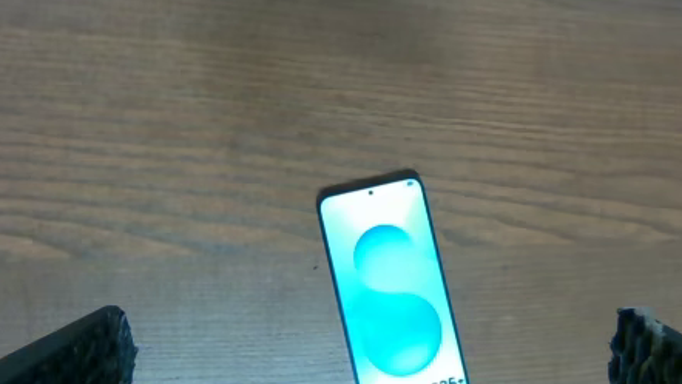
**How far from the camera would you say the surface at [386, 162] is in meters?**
0.353

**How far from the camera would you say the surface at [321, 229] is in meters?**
0.340

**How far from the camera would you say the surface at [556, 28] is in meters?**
0.382

